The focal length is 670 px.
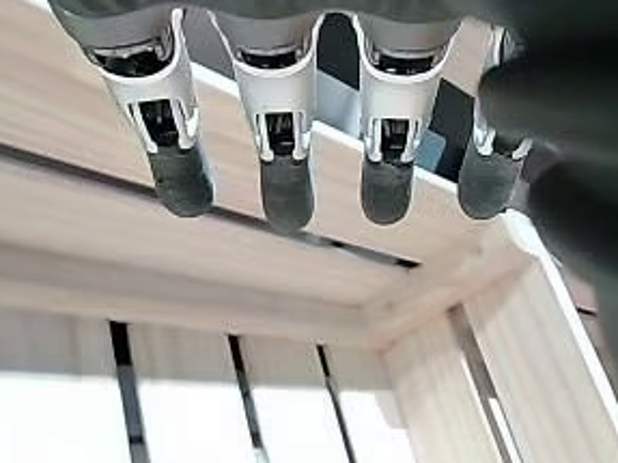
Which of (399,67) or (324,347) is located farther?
(324,347)

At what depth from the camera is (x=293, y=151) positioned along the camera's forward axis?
0.168 metres

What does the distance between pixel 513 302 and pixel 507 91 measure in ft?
1.283

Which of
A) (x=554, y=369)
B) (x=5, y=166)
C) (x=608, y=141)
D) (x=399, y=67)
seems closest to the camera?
(x=608, y=141)

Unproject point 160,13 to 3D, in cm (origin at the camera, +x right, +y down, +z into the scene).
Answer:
(-2.4, -3.4, 11.9)

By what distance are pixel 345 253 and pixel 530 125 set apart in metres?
0.354

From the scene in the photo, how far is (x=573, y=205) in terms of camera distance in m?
0.068

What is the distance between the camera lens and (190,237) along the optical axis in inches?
14.25

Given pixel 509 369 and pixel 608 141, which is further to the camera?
pixel 509 369

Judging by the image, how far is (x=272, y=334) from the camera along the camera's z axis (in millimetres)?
408

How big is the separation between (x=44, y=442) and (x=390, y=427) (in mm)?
238

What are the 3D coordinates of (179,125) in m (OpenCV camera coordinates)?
(-0.028, -0.022, 0.157)

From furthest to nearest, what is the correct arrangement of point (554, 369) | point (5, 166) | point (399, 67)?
1. point (554, 369)
2. point (5, 166)
3. point (399, 67)

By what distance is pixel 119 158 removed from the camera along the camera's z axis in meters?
0.309

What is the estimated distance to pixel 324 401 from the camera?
1.336 feet

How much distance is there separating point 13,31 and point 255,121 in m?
0.128

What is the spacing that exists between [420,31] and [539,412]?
1.105ft

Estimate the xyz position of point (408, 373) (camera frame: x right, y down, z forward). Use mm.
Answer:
(72, 102, 474)

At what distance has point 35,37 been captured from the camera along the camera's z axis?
0.833 ft

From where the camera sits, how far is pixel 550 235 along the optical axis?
0.071 m

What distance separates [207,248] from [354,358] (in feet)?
0.452

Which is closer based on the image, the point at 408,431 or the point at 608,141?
the point at 608,141

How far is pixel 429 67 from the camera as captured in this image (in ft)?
0.489
